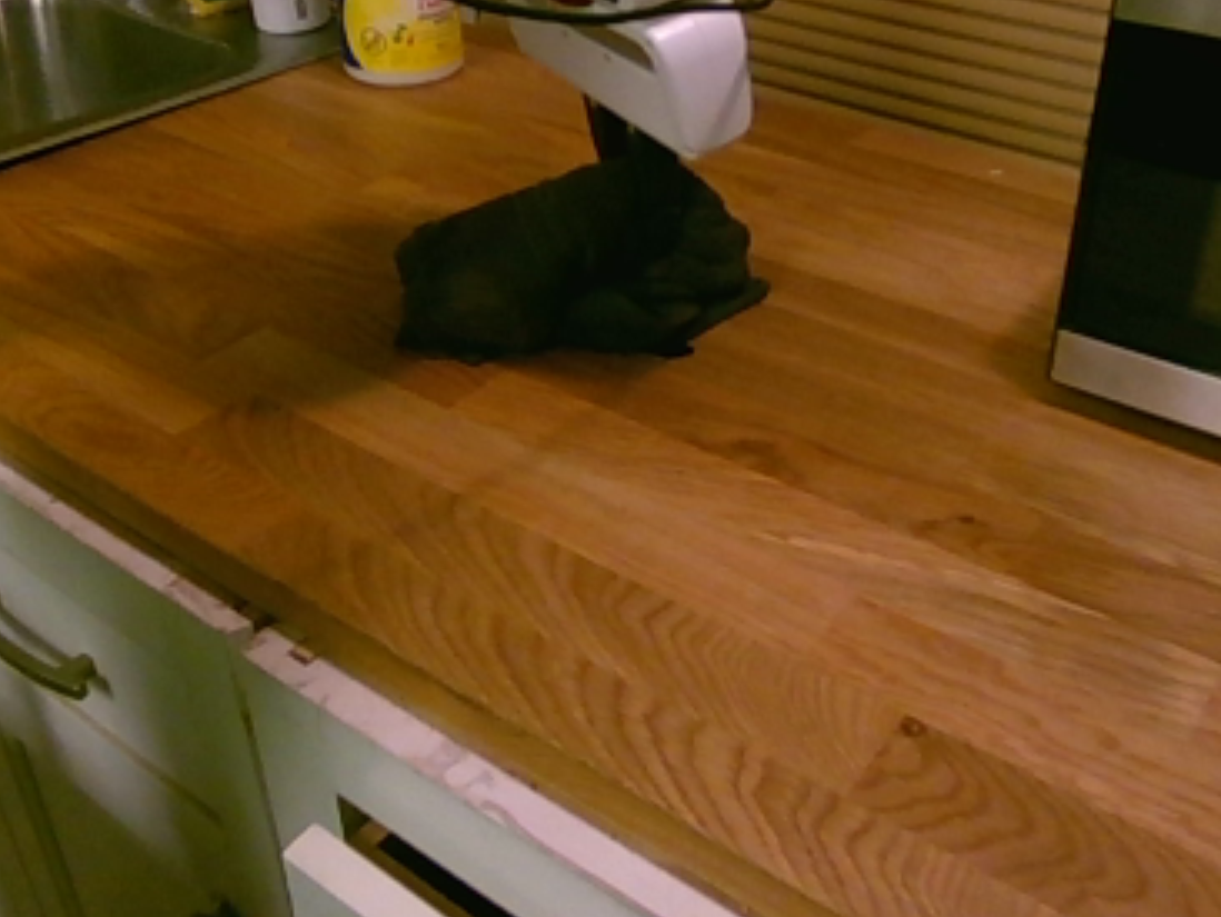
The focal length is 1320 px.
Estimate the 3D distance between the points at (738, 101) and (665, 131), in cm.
4.2
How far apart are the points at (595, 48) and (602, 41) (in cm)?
0.7
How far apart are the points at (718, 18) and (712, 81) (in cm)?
2.9
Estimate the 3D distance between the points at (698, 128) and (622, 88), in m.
0.07
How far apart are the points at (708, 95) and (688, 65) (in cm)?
1.8
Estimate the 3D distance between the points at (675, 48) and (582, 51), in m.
0.11
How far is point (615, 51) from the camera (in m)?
0.66
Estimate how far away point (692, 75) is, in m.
0.61
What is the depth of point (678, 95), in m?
0.61
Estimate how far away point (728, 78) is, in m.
0.62
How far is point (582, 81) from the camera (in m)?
0.71
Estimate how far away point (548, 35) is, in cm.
73.0
